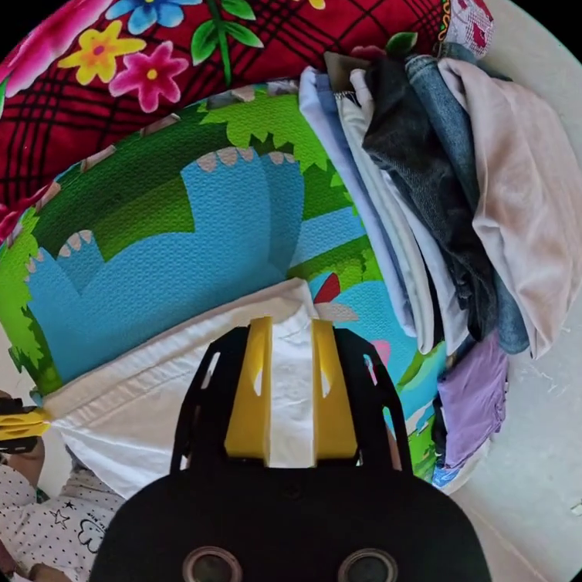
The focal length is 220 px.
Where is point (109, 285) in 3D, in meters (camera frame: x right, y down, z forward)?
(-0.233, -0.016, 0.223)

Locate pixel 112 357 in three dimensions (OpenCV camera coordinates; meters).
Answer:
(-0.250, 0.084, 0.232)

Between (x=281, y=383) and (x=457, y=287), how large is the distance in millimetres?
294

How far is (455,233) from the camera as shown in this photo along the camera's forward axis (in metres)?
0.194

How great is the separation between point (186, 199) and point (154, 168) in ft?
0.205

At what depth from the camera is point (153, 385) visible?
250 millimetres

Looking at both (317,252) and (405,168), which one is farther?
(317,252)

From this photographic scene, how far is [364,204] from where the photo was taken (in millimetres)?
297

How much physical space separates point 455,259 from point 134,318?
0.417 m

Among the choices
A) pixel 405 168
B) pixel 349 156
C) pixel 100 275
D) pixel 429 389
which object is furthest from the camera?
pixel 429 389

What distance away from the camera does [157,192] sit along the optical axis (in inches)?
8.98

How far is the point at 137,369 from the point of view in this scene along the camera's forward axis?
24.1 centimetres

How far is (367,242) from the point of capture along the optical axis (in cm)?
32.9

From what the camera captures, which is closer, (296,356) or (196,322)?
(196,322)

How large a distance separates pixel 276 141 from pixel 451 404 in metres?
0.667

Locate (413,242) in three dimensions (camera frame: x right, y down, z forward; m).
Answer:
(0.155, -0.065, 0.250)

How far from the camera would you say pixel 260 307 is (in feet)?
0.909

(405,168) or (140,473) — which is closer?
(405,168)

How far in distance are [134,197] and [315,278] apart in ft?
0.874

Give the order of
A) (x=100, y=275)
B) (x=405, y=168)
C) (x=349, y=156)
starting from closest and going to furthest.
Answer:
1. (x=405, y=168)
2. (x=100, y=275)
3. (x=349, y=156)

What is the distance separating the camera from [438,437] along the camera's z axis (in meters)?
0.464

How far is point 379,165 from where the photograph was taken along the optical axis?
0.661ft

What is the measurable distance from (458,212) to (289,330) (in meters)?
0.256
